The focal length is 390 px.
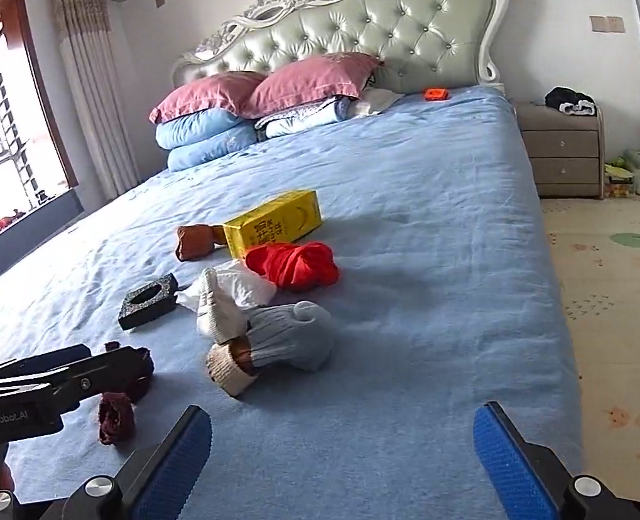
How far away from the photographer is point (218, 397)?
23.6 centimetres

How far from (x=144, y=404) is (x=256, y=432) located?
105 millimetres

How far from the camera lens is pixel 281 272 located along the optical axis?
33.1cm

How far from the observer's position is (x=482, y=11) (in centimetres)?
149.5

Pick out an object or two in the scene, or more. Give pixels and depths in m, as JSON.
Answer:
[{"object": "maroon sock", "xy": [116, 419], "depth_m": 0.207}]

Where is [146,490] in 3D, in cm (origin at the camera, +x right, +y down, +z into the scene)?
(-3.9, 4.9, 6.7)

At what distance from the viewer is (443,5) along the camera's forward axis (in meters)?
1.56

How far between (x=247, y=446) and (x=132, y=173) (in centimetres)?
264.1

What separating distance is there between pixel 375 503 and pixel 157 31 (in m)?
3.08

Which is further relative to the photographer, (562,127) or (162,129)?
(162,129)

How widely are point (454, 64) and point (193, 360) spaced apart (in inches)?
75.73

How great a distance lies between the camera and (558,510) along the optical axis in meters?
0.05

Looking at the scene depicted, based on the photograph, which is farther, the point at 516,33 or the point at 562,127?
the point at 516,33

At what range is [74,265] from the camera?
0.81 m

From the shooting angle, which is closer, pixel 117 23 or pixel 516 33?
pixel 516 33

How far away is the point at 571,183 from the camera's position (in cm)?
151.0

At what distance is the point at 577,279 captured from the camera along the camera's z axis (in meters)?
1.02

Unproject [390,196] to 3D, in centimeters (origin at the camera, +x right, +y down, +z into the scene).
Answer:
(9.6, -8.9, 52.6)
